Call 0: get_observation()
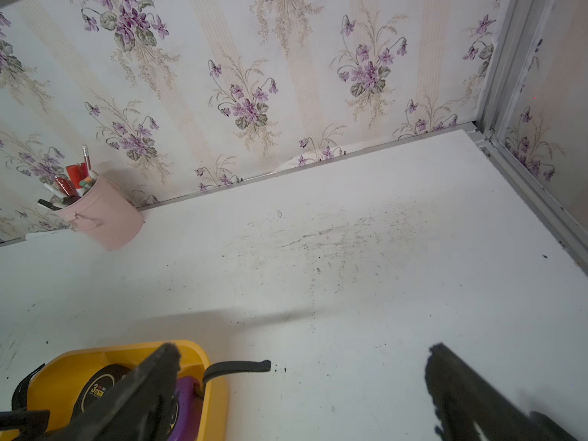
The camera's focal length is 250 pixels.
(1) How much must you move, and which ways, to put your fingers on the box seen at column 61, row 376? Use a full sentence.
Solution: Relative to the gripper's fingertips, the box seen at column 61, row 376 is positioned 12.0 in left, 9.2 in down and 5.5 in forward.
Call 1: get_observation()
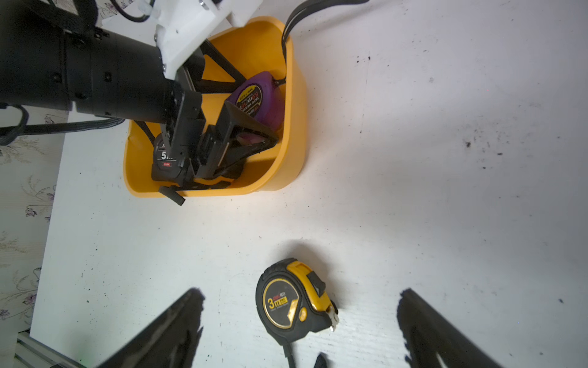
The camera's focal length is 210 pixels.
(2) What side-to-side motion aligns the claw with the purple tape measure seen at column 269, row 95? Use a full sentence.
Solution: The lateral offset of the purple tape measure seen at column 269, row 95 from the gripper fingertips is 1.2 in left.
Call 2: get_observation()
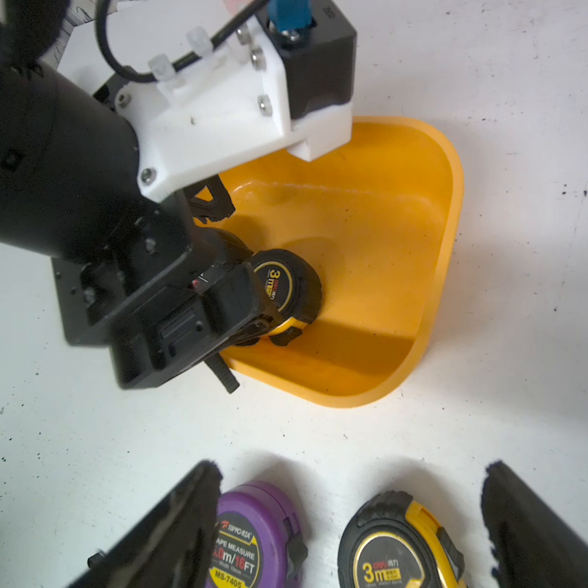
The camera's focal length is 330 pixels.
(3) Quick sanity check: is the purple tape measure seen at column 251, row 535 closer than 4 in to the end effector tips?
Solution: no
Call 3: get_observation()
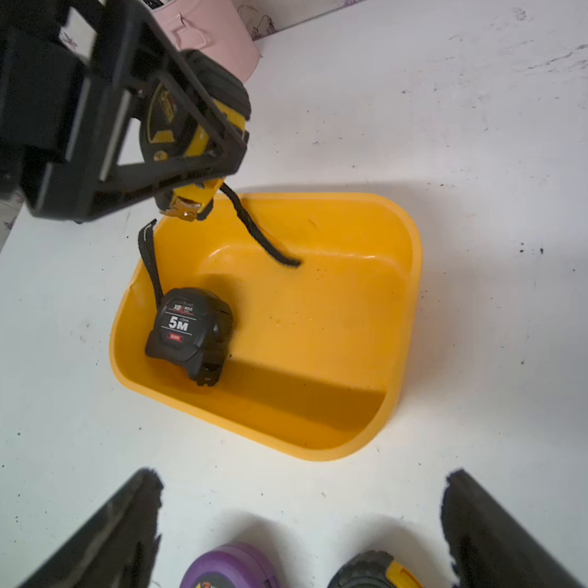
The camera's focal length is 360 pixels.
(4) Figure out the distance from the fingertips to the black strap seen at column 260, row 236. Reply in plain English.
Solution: Distance from the fingertips to the black strap seen at column 260, row 236: 9.6 in.
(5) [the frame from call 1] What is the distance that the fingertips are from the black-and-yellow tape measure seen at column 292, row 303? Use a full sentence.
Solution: From the end effector fingertips to the black-and-yellow tape measure seen at column 292, row 303 it is 3.6 in.
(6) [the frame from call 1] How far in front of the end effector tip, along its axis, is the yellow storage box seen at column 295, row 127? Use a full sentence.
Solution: The approach depth from the fingertips to the yellow storage box seen at column 295, row 127 is about 4.7 in.
